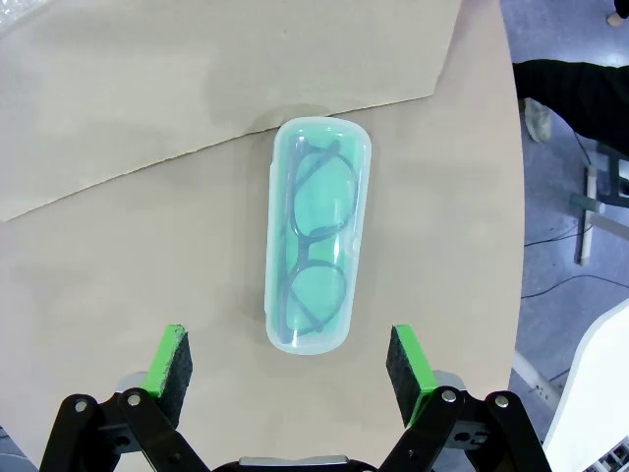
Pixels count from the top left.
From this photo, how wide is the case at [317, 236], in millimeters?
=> About 61 mm
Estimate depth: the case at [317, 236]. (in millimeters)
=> About 224 mm
